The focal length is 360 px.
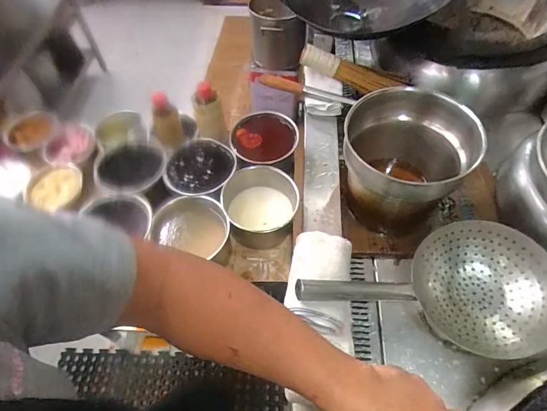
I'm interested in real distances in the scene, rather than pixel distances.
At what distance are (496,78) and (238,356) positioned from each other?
1.01 m

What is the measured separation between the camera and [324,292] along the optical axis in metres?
0.59

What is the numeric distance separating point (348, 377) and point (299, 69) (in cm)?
154.0

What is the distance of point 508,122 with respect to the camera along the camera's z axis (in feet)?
3.36

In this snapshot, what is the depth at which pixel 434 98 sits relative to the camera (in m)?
0.68

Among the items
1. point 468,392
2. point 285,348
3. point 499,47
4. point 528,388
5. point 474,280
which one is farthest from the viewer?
point 499,47

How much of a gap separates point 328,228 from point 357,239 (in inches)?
2.93

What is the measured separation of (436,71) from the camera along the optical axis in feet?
3.30

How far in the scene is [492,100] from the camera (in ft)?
3.32

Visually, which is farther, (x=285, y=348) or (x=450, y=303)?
(x=450, y=303)

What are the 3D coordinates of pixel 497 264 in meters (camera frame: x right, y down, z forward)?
(0.413, 0.109, 0.690)

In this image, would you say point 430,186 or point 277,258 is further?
point 277,258

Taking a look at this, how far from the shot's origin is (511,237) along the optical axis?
676 mm

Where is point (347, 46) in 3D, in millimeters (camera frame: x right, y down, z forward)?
(230, -495, 1138)

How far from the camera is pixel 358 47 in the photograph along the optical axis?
1145 mm

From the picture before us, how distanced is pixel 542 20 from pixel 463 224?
0.75 m

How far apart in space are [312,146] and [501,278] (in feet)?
1.51

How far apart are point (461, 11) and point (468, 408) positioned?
3.652 feet

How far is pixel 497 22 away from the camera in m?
1.17

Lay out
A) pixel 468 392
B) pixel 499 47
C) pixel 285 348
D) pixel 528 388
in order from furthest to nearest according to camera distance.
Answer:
pixel 499 47 > pixel 468 392 > pixel 528 388 > pixel 285 348

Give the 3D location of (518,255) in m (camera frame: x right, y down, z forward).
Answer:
(0.440, 0.089, 0.674)

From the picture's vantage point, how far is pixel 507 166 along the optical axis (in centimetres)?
82.3

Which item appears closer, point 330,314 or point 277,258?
point 330,314
